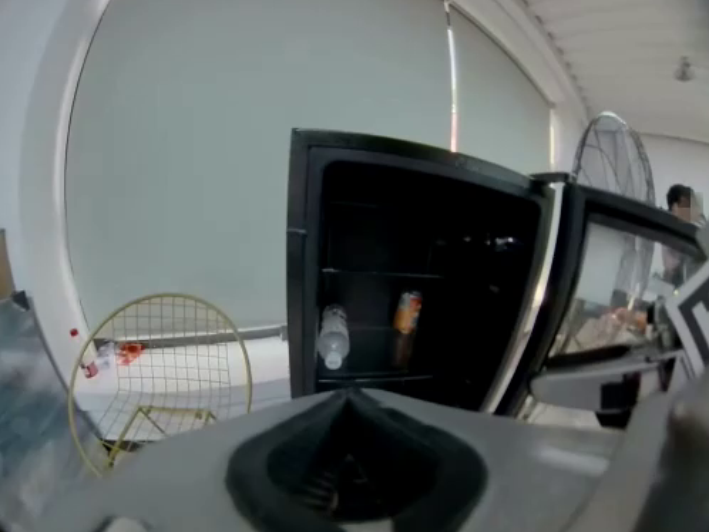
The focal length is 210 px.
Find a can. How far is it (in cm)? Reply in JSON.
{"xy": [410, 300], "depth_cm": 52.5}
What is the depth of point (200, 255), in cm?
70.8
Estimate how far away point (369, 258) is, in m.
0.54
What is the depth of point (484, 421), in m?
0.06
